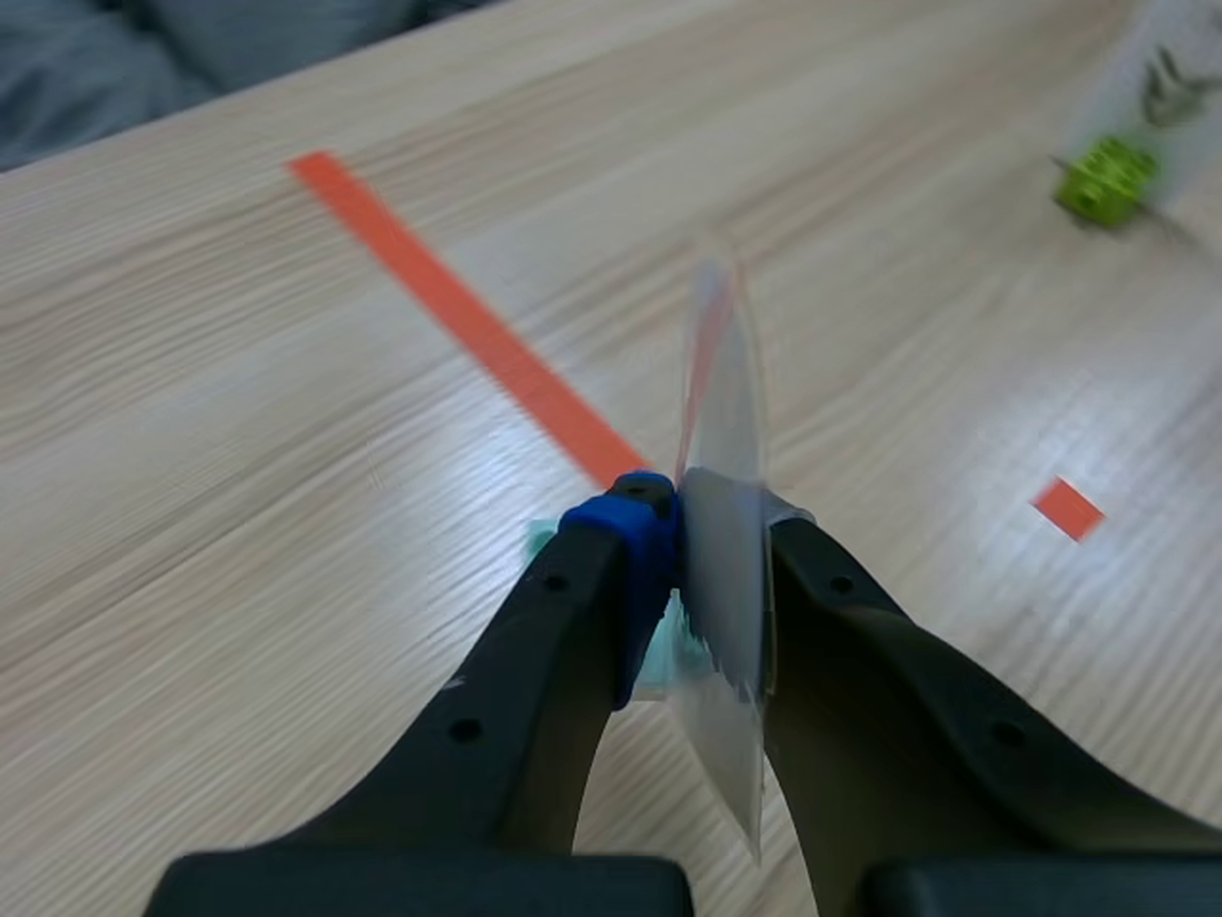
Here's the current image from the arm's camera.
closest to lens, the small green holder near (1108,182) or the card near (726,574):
The card.
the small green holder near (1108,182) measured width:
3.4 centimetres.
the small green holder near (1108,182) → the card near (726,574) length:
34.0 centimetres.
